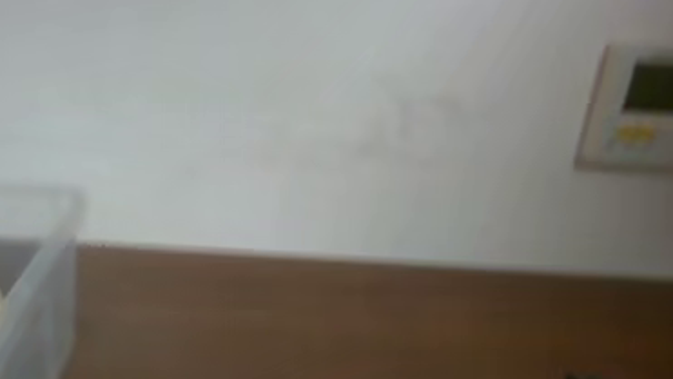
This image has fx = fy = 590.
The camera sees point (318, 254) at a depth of 677 mm.
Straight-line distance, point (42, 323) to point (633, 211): 602 mm.
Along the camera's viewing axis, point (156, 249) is 651 mm out.
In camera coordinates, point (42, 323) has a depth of 378 mm.
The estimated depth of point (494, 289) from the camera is 657 mm.
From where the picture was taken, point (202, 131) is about 610 mm away.
